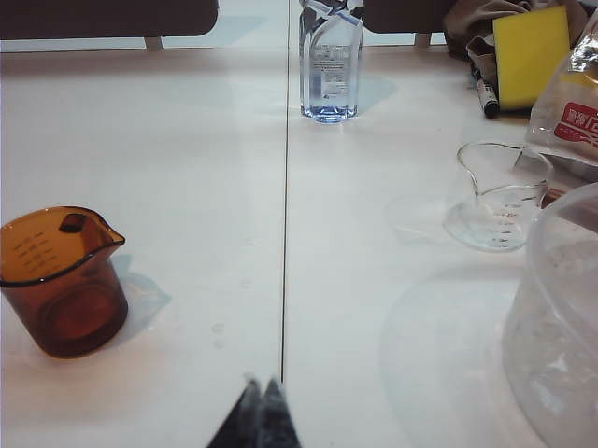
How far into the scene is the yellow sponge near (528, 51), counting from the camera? 436 millimeters
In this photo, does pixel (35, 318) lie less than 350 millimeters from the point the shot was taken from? yes
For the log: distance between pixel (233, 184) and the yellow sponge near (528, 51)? 331 millimeters
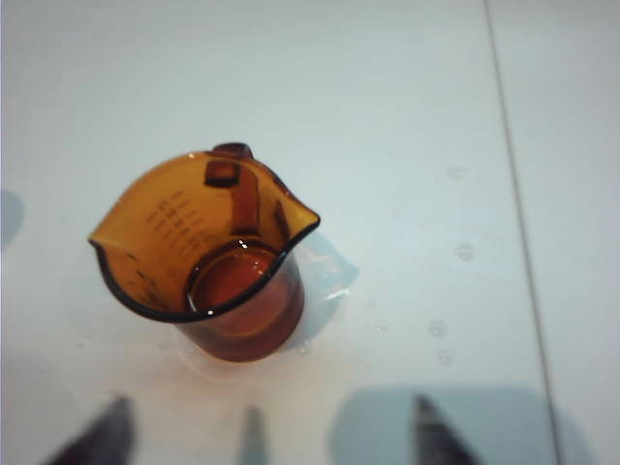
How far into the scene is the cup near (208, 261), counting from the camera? 186 millimeters
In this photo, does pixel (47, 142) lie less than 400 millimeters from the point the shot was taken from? yes
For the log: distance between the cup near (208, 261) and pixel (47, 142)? 134 millimeters
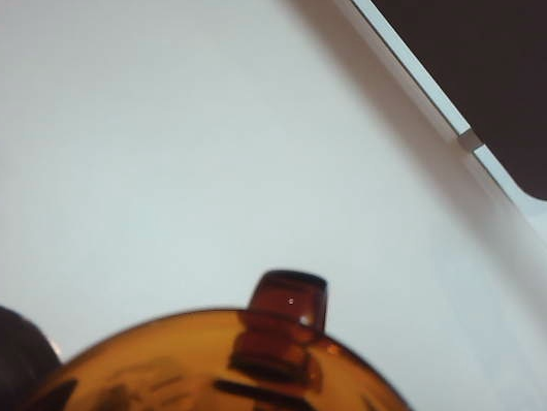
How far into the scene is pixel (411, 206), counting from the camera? 411 millimeters
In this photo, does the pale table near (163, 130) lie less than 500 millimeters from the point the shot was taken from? yes
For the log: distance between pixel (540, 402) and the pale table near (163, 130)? 372 millimeters
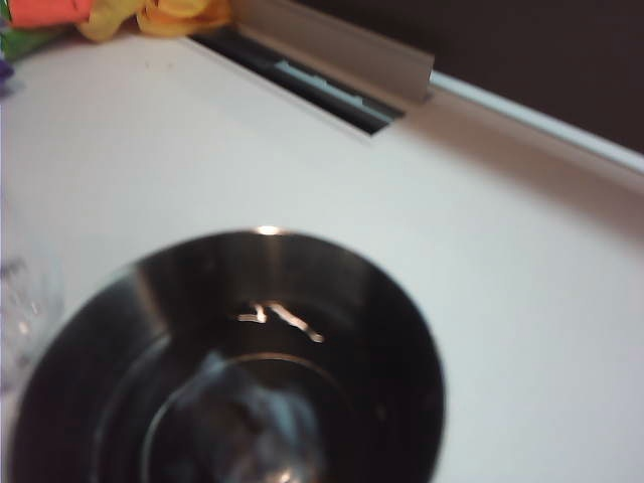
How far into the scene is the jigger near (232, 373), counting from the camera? 263 millimeters
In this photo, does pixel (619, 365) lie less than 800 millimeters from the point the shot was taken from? yes
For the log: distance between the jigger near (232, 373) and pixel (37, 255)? 217 millimeters
